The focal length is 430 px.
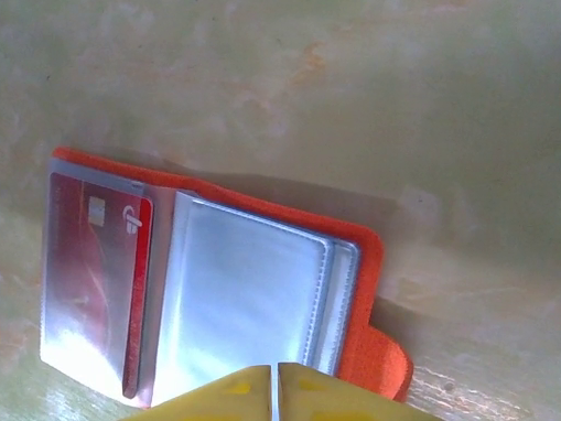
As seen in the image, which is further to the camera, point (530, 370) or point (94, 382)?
point (94, 382)

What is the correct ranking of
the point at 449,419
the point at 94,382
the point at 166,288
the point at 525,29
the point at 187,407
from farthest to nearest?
the point at 94,382 > the point at 166,288 > the point at 449,419 > the point at 525,29 > the point at 187,407

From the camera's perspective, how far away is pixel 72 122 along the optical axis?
17.9 centimetres

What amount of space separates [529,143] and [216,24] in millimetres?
105

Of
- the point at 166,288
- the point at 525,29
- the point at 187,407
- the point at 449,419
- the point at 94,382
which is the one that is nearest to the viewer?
the point at 187,407

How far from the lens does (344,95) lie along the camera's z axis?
0.134m

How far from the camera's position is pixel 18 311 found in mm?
212

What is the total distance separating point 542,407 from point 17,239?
8.81 inches

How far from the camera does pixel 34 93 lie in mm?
186

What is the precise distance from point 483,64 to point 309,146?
2.14 inches

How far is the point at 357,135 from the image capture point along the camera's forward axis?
13.4 cm

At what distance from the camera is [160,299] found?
0.160 meters

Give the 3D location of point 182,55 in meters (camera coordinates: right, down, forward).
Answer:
(-0.035, -0.056, 0.154)

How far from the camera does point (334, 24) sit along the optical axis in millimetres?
132

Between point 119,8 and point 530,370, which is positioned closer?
point 530,370

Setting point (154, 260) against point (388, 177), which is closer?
point (388, 177)

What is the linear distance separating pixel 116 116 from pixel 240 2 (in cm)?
6.7

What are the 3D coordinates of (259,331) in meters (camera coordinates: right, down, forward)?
(-0.007, 0.041, 0.144)

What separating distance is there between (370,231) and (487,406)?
0.063 metres

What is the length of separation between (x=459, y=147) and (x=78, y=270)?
0.151m

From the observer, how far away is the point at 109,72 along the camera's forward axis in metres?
0.168

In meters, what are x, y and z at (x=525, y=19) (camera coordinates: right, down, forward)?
(0.064, -0.050, 0.114)

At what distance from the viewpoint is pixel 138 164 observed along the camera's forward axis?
16.9cm
